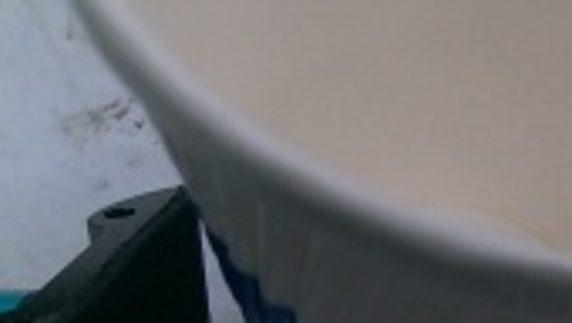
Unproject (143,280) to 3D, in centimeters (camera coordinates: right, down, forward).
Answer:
(-1.5, 1.3, 8.3)

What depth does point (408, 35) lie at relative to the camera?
0.095m

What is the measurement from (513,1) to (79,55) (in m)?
0.108

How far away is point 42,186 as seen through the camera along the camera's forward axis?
0.156 meters

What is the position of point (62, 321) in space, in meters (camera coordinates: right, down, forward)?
(-0.020, 0.015, 0.070)

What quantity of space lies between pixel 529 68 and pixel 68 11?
0.126 meters

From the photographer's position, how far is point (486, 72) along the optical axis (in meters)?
0.098

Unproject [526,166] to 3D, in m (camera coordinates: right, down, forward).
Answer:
(0.036, 0.001, 0.105)

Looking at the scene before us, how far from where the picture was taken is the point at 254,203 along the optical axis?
0.041 metres

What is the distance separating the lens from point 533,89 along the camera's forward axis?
0.097 meters

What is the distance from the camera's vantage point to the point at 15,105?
0.559 feet

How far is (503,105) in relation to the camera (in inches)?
3.94

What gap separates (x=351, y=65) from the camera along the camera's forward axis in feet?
0.315

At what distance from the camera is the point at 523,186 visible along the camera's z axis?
108 millimetres
